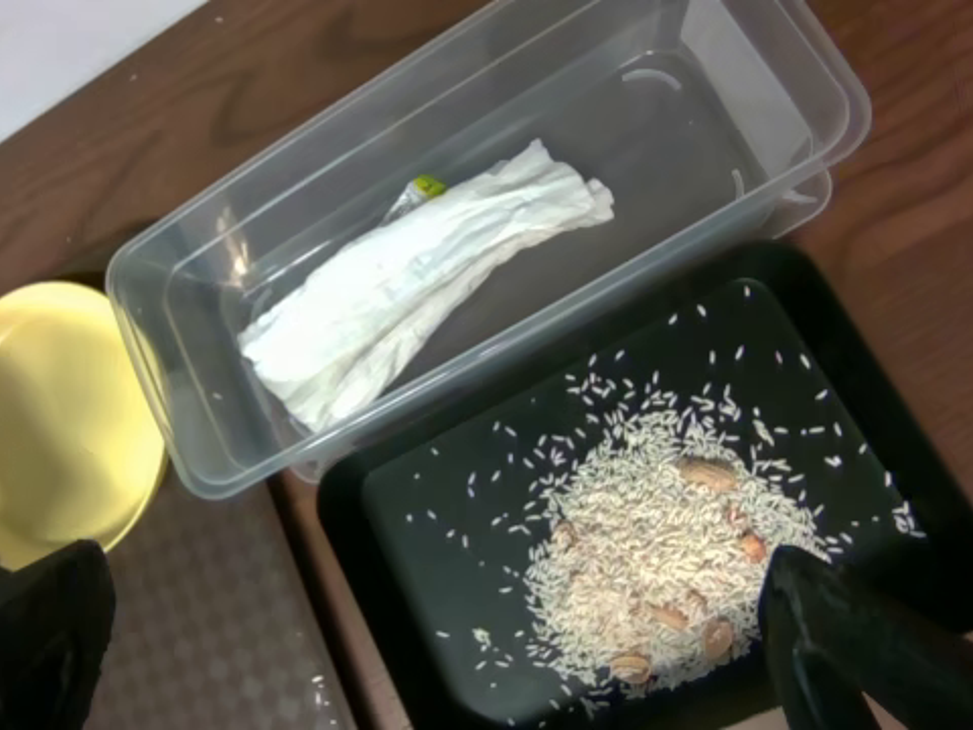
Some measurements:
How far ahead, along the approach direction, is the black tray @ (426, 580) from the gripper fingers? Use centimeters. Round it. Approx. 21 centimeters
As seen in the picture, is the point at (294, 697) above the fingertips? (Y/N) N
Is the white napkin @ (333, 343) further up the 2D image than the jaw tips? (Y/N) Y
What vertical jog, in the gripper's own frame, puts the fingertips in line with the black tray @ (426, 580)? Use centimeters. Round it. Down 19 centimeters
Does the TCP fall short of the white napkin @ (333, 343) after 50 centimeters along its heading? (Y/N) N
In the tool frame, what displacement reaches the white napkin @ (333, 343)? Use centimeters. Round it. Left 5 centimeters / down 6 centimeters / forward 25 centimeters
